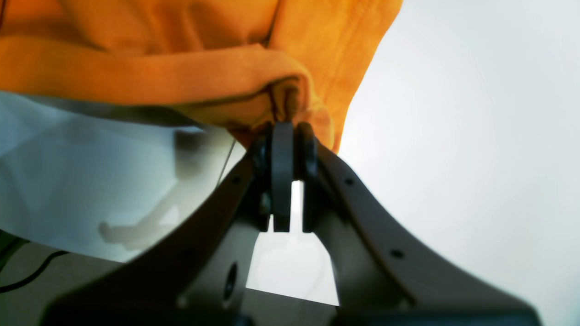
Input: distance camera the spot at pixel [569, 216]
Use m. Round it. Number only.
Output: 0.26
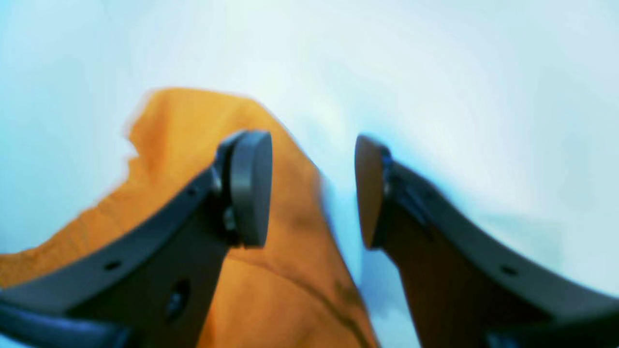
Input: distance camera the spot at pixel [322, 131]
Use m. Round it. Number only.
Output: 0.21
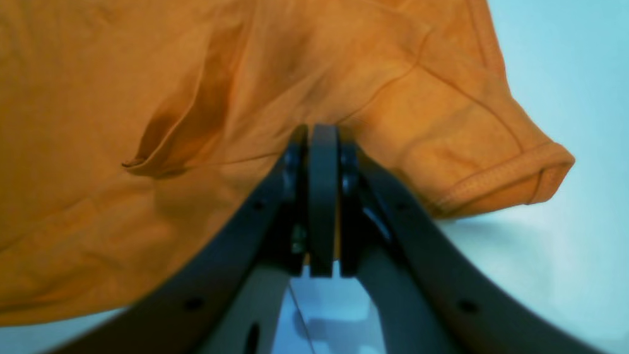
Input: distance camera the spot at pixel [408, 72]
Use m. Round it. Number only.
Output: 0.18
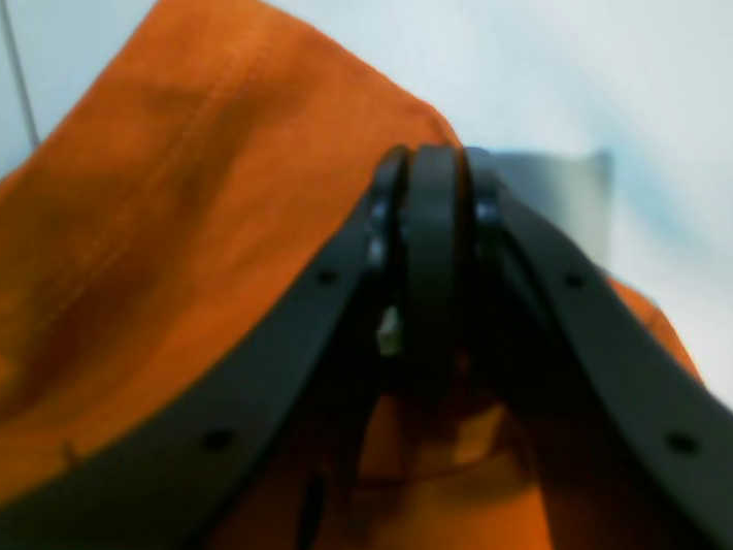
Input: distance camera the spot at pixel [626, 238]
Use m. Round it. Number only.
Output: 0.11
